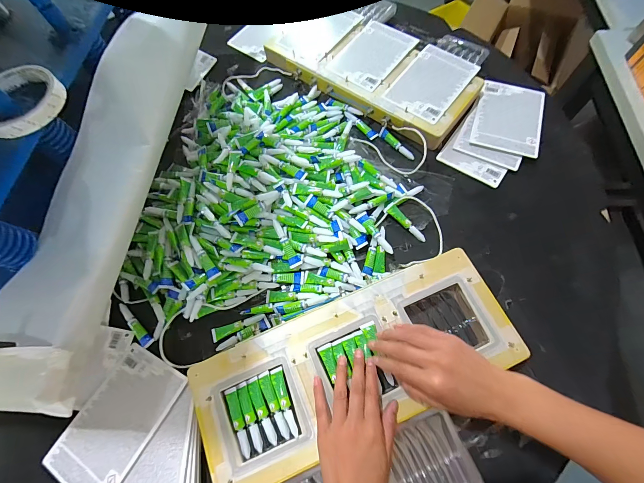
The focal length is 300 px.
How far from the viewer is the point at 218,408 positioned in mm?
386

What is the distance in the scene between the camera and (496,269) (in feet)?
1.536

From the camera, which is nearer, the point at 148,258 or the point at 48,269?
the point at 48,269

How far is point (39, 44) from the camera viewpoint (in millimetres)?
380

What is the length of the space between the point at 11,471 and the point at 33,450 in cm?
3.3

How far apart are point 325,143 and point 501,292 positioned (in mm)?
384

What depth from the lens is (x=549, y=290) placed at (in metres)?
0.445

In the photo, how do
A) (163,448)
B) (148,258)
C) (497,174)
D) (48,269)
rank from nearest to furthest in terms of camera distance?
(48,269) < (163,448) < (148,258) < (497,174)

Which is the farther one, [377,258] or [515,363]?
[377,258]

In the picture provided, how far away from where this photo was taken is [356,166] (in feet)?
1.722

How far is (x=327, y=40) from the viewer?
24.50 inches

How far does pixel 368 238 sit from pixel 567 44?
4.369 feet

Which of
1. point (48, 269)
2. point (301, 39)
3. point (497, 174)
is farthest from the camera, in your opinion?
point (301, 39)

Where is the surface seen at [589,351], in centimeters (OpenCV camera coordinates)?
(37.1, 15.3, 41.7)

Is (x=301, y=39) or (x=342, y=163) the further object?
(x=301, y=39)

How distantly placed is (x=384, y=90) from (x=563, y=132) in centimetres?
32.4

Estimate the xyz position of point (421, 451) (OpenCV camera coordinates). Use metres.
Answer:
(0.126, 0.265, 0.377)

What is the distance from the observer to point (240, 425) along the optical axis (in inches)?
14.97

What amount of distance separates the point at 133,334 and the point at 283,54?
59.4 centimetres

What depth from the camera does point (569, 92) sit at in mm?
708

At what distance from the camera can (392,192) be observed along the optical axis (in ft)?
1.646

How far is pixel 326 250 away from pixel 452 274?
0.618 ft

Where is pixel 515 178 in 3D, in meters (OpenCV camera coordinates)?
(0.333, -0.108, 0.516)
